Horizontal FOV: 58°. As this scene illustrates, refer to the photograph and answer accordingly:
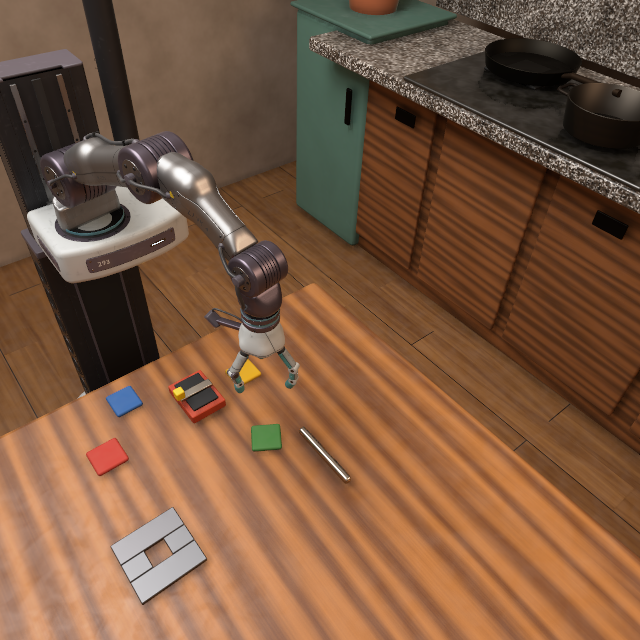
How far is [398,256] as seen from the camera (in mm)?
2535

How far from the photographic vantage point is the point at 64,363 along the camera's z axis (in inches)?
86.53

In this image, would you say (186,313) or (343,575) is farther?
(186,313)

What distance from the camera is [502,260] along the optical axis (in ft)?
6.799

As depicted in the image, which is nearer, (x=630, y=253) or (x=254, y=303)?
(x=254, y=303)

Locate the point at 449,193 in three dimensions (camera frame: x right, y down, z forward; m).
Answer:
(0.478, -0.467, 2.139)

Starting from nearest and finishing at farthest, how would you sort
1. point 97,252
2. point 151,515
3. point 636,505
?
point 151,515 < point 97,252 < point 636,505

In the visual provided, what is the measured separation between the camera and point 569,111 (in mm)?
1564

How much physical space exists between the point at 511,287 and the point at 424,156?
22.95 inches

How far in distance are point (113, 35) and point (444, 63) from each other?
1.300 metres

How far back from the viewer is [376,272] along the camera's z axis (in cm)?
264.8

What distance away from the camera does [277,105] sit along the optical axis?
3.047 meters

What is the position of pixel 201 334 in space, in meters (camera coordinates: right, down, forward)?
(-0.477, 0.058, 2.330)

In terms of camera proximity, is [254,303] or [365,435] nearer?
[254,303]

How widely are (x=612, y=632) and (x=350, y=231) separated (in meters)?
2.061

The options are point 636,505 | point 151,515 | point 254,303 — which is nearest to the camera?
point 254,303

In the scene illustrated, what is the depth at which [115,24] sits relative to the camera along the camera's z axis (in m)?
1.070

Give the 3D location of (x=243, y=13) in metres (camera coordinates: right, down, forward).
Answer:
(-0.348, -1.394, 2.634)

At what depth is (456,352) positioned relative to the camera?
2.305 metres

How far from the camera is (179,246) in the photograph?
8.984ft

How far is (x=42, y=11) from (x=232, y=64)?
0.866 metres

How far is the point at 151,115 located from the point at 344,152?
2.973ft

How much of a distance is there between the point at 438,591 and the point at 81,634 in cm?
54.6
